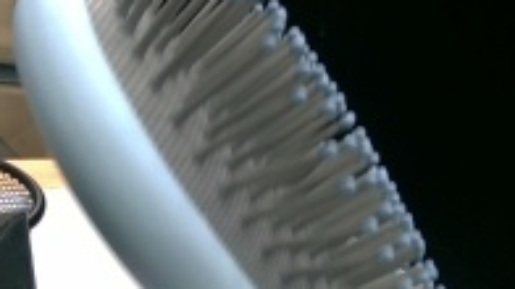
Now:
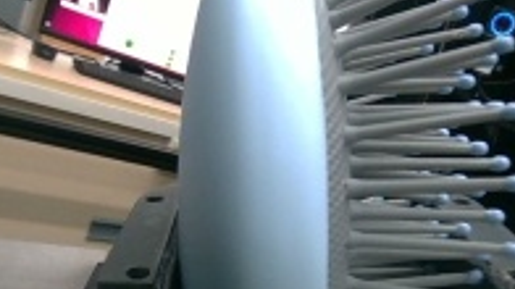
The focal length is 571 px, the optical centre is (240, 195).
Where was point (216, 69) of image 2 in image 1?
moved
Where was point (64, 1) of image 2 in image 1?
out of view
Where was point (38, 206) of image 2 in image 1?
out of view
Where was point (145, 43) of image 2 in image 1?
out of view
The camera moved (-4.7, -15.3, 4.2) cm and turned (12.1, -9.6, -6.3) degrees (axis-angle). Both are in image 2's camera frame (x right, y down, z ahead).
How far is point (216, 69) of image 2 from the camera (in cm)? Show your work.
Match in image 1: it moved, so can't triangulate
Depth ≈ 6.9 cm
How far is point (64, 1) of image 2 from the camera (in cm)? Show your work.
Match in image 1: out of view, so can't triangulate
Depth ≈ 151.4 cm
